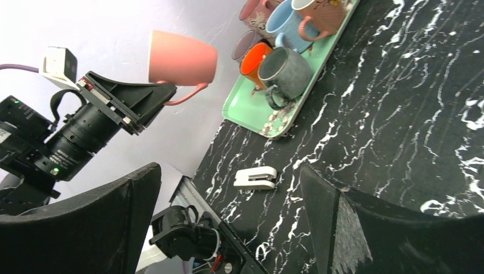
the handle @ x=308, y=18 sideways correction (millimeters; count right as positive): 142
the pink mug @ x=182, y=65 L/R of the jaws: left
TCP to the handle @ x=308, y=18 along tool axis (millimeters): 405
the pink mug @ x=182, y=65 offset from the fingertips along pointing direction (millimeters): 249
